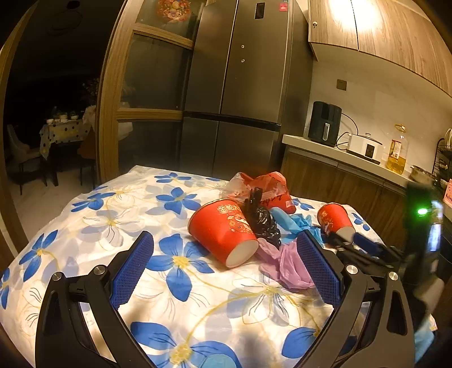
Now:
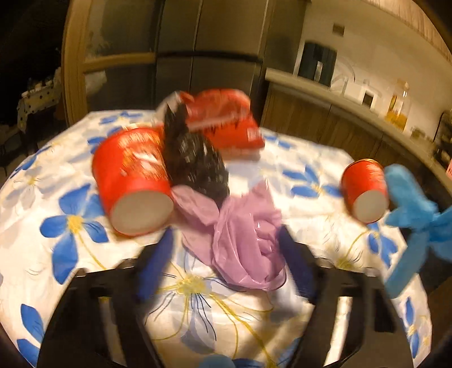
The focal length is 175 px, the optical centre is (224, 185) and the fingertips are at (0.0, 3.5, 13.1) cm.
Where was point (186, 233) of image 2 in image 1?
[262, 264]
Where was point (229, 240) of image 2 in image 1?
[290, 265]
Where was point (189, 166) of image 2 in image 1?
[264, 226]
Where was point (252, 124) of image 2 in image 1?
[288, 197]
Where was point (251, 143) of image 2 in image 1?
[288, 209]
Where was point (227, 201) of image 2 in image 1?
[282, 246]
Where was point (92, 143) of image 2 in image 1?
[162, 200]
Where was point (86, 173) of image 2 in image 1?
[172, 225]
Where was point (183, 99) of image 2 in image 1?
[244, 178]
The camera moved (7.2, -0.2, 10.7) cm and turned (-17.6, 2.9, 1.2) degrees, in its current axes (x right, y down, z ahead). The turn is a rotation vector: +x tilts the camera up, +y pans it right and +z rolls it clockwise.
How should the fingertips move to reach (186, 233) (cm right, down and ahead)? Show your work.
Same point in image 1: (262, 264)
Lens distortion: too large to triangulate
Depth by eye ~ 13.9 cm
Right of the camera ~ -3.1 cm
Down from the camera ~ 4.0 cm
Offset = (right, down, depth) - fingertips = (-3.1, 4.0, 13.9) - (0.0, 3.5, 13.1) = (-3.1, 0.5, 0.8) cm
Would the fingertips close on that exact spot? maybe
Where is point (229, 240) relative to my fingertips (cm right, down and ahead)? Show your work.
Same point in image 1: (290, 265)
Lens distortion: too large to triangulate
Depth by eye ~ 11.4 cm
Right of the camera = (x - centre x) * depth / focal length = (229 - 224) * 11.4 / 175 = 0.3 cm
Down from the camera = (y - centre y) * depth / focal length = (240 - 185) * 11.4 / 175 = 3.6 cm
Offset = (right, down, depth) - fingertips = (0.3, 3.6, 11.4) - (0.0, 3.5, 13.1) = (0.3, 0.1, -1.7) cm
Would the fingertips close on that exact spot? yes
